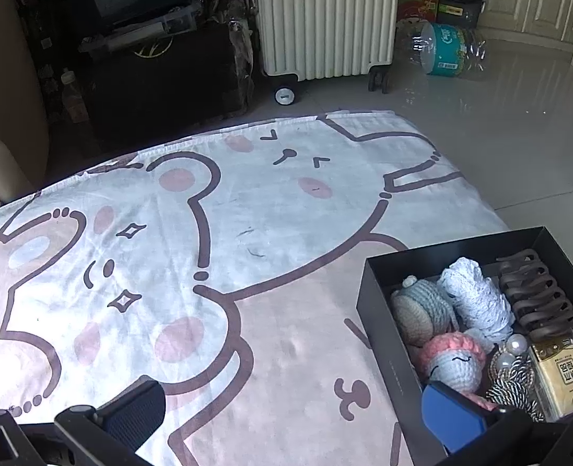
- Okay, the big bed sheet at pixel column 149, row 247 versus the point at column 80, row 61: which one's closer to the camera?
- the big bed sheet at pixel column 149, row 247
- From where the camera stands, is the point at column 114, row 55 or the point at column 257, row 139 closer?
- the point at column 257, row 139
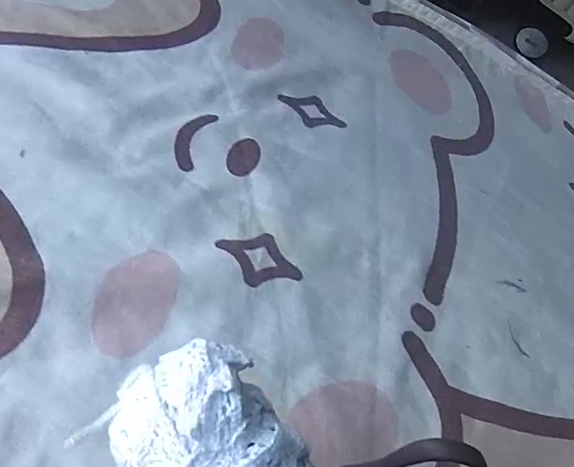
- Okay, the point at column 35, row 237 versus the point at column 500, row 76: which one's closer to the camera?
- the point at column 35, row 237
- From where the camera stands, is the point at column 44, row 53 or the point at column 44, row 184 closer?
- the point at column 44, row 184
